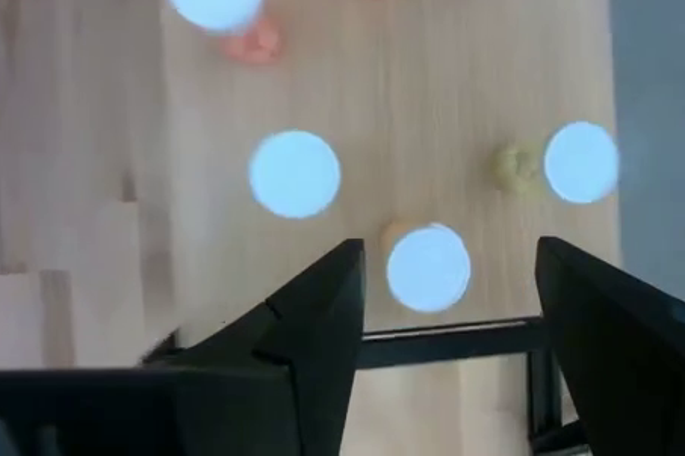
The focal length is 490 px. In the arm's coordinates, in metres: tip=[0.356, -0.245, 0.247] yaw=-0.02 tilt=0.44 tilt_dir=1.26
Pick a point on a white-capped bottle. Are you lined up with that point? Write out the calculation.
White-capped bottle: pixel (430, 271)
Where the gripper would land: (429, 251)
Offset right in the picture ≈ 0.000 m
Offset up in the picture ≈ -0.006 m
Picture right, in the arm's axes = (cos(yaw), sin(yaw)) = (cos(-0.02), sin(-0.02)) = (1.000, -0.020)
Picture up, in the arm's axes = (-sin(yaw), cos(yaw)) = (0.020, 1.000)
Move = offset right * picture right + offset up * picture up = 0.000 * (1.000, -0.020) + (-0.006) * (0.020, 1.000) = (0.000, -0.006) m
Goal = tip + move = (0.356, -0.245) + (0.000, -0.006) = (0.356, -0.251) m
Distance to move = sqrt(0.000^2 + (-0.006)^2) = 0.006 m
Lined up (within 0.02 m)? 0.006 < 0.02, so yes
